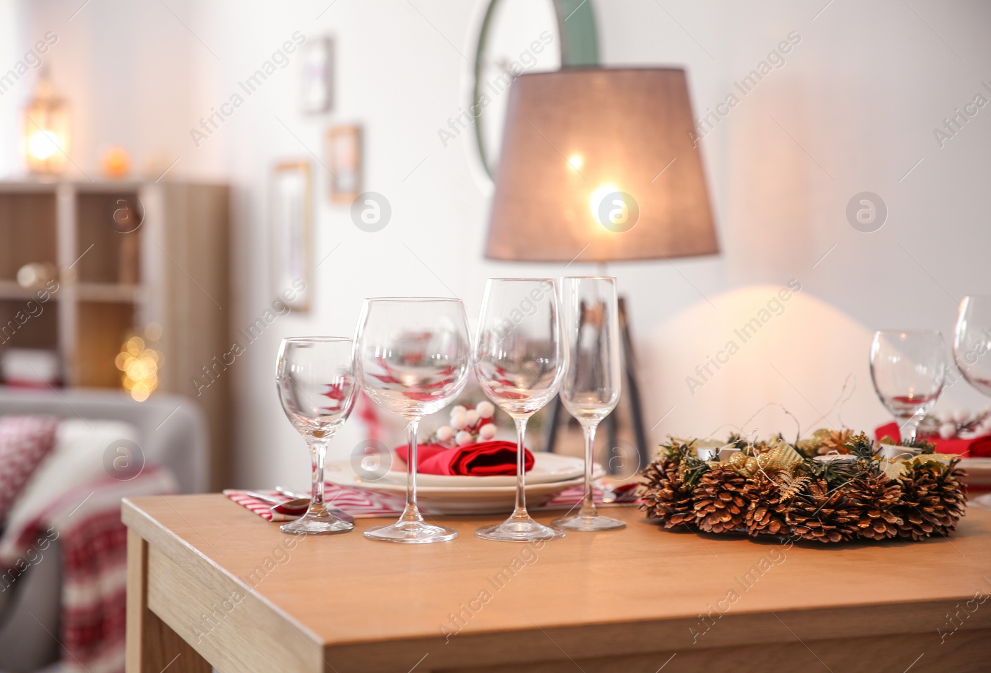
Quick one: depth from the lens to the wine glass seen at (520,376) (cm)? 141.7 centimetres
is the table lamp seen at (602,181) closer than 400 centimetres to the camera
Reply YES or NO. YES
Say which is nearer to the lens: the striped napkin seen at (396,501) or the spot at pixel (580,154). The striped napkin seen at (396,501)
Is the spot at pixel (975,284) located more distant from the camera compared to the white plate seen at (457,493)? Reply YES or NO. YES
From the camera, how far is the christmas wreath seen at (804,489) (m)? 1.425 metres
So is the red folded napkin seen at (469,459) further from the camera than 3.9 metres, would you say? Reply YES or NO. NO
